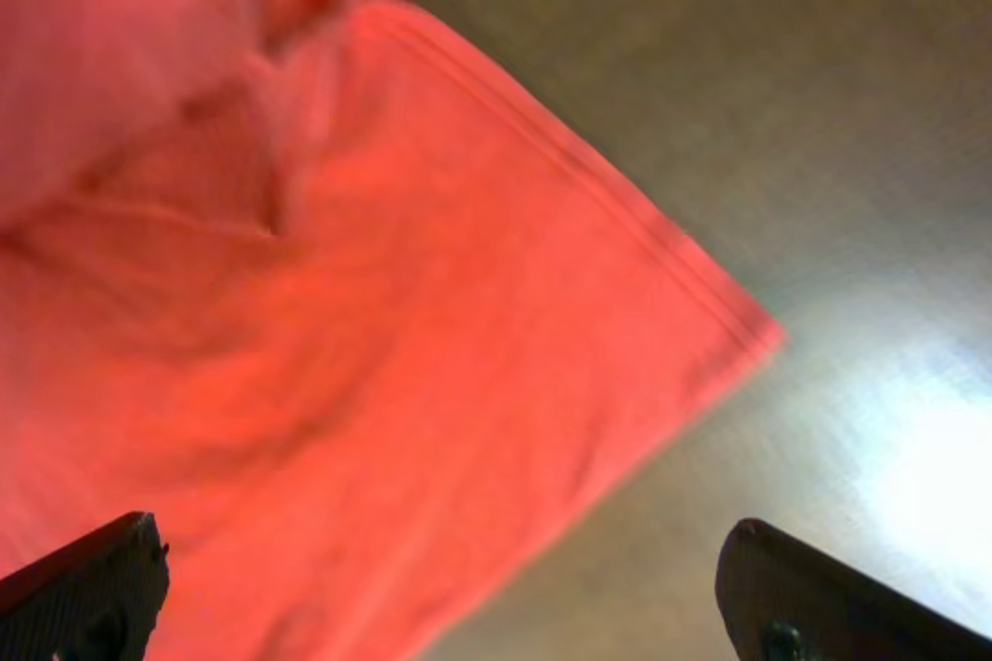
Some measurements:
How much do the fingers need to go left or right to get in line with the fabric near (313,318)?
Just about 5.8 centimetres left.
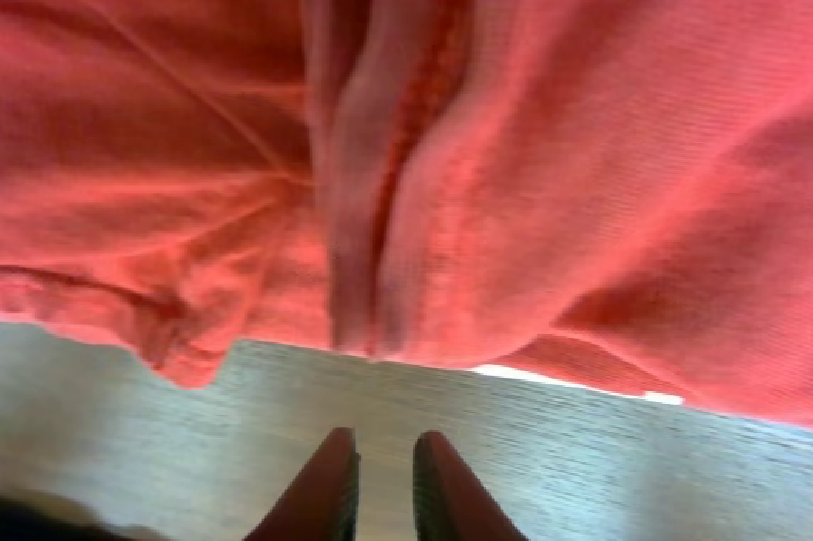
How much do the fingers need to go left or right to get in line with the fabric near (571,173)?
Just about 3.6 centimetres right.
